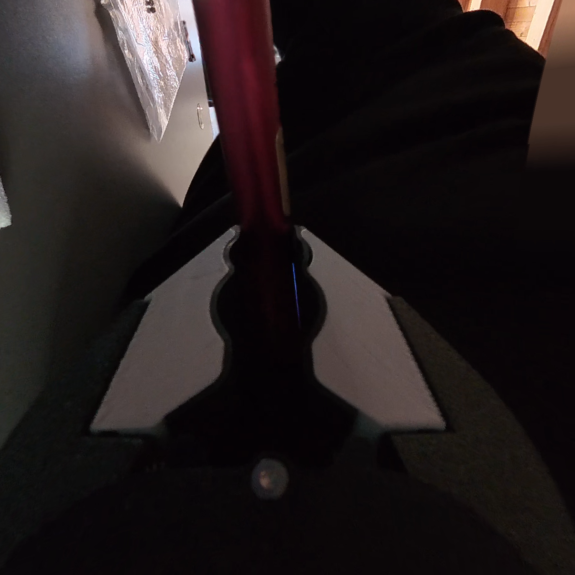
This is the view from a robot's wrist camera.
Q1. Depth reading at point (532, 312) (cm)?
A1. ~18.9 cm

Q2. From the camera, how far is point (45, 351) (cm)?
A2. ~16.3 cm

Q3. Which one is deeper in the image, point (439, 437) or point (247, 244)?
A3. point (247, 244)

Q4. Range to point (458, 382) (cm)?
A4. ~7.5 cm

